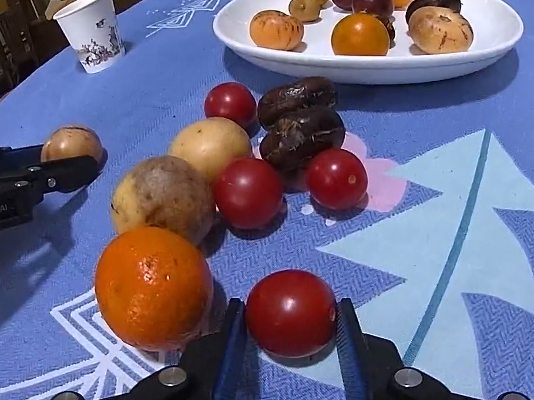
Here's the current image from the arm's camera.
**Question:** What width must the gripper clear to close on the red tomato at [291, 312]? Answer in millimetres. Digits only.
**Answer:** 30

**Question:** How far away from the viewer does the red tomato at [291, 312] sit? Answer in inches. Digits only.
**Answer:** 4.3

